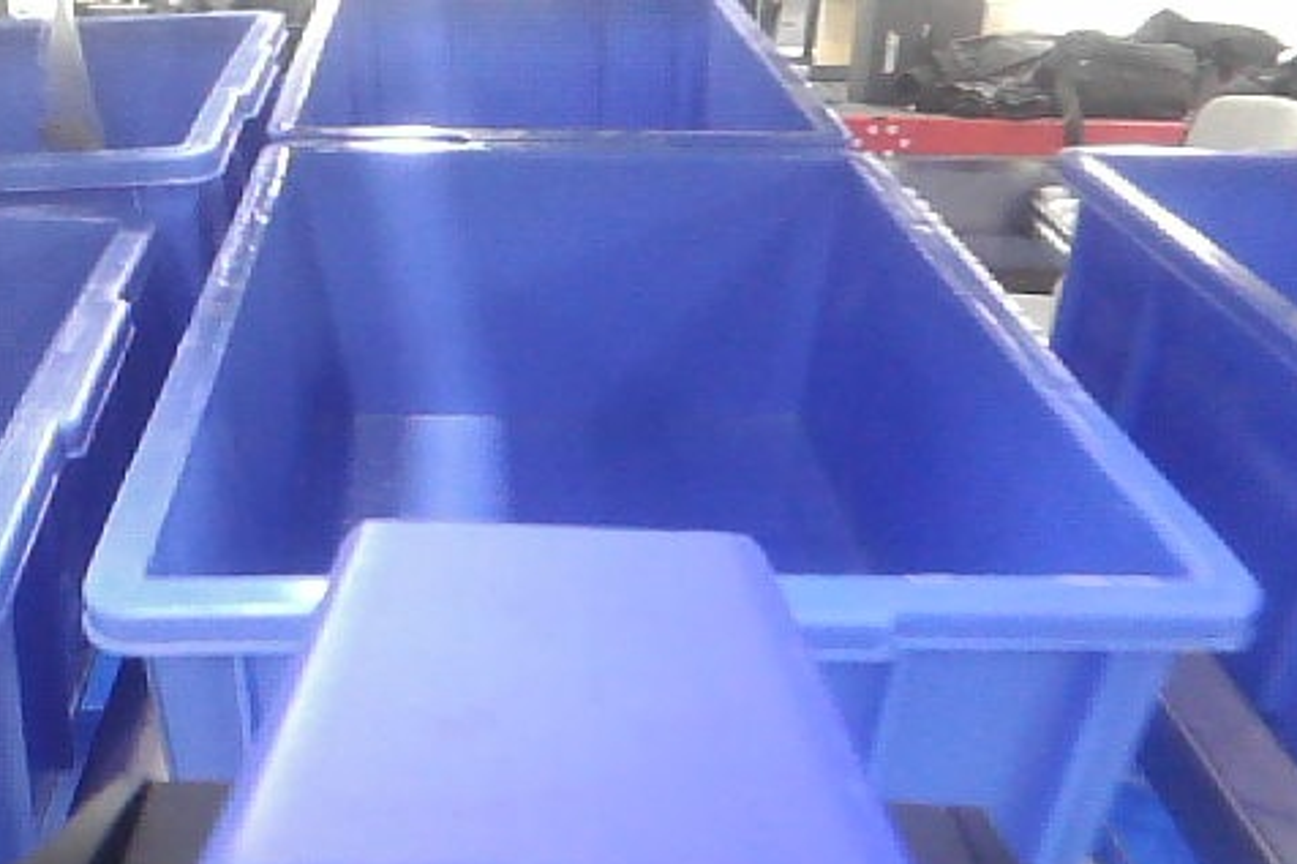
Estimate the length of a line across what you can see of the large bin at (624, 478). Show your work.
Real size: about 34.3 cm
Edges: (152, 419), (1228, 554)
Size in pixels = sqrt((1228 - 152)^2 + (554 - 419)^2) = 1084 px
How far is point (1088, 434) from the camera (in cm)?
46.6
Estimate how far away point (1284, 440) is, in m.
0.559
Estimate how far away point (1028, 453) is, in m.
0.500
